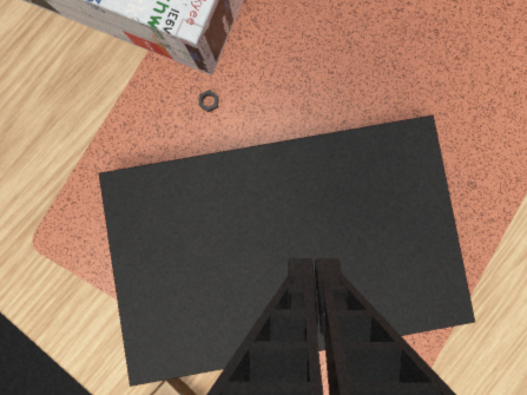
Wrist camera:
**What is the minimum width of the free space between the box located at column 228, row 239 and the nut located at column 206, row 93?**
3.2 centimetres

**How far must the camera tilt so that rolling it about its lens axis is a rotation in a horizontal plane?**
1 degree

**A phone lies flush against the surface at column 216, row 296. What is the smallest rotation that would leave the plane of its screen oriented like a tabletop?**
0 degrees

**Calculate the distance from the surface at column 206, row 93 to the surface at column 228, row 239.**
10.2 centimetres

